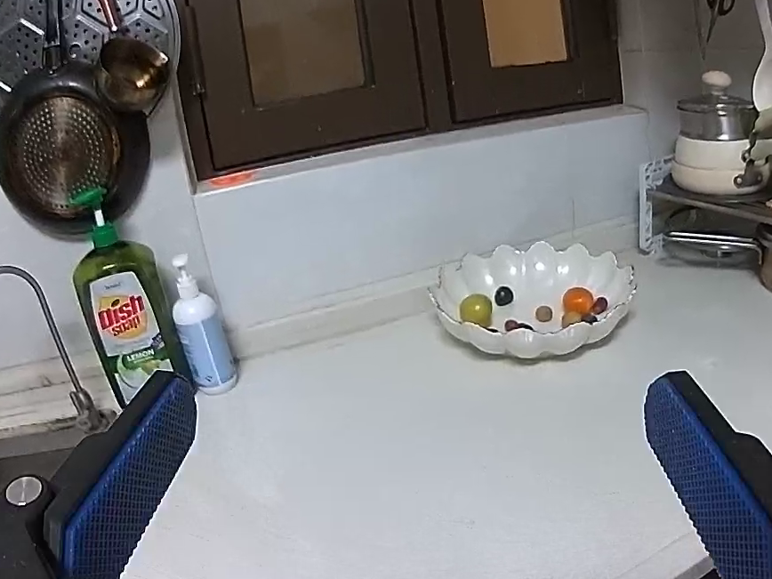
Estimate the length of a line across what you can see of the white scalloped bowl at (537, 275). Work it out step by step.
True size: about 27.5 cm
Opposite edges: (437, 310), (635, 291)
Apparent size = sqrt((635 - 437)^2 + (310 - 291)^2) = 199 px
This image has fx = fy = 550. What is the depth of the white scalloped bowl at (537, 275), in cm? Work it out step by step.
Depth = focal length * true size / apparent size = 550 * 27.5 / 199 = 76.0 cm
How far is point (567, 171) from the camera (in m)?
0.896
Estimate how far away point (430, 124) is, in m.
0.866
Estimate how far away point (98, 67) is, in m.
0.536
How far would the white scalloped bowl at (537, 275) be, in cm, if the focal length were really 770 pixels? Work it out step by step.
Depth = focal length * true size / apparent size = 770 * 27.5 / 199 = 106.4 cm
